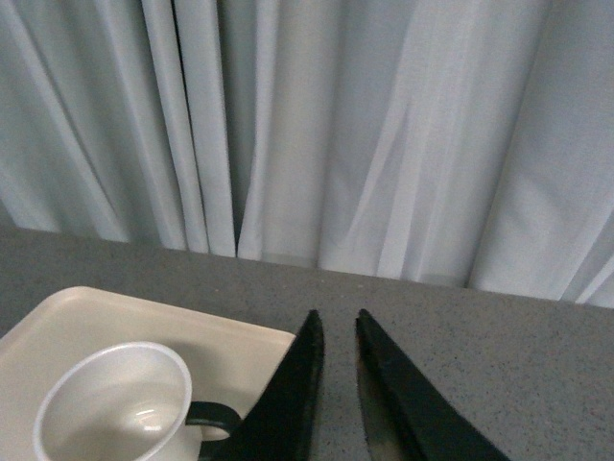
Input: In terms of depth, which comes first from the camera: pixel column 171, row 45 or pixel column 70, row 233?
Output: Pixel column 171, row 45 is closest.
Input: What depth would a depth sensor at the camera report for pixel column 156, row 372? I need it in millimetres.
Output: Close to 294 mm.
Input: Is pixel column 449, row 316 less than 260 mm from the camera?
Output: no
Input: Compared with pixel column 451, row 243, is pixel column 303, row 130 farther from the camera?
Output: no
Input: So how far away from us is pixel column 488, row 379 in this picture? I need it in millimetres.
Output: It's roughly 367 mm from the lens.
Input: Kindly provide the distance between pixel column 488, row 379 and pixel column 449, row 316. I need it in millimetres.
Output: I'd say 84 mm.
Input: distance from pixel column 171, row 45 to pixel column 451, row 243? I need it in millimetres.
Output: Around 376 mm.
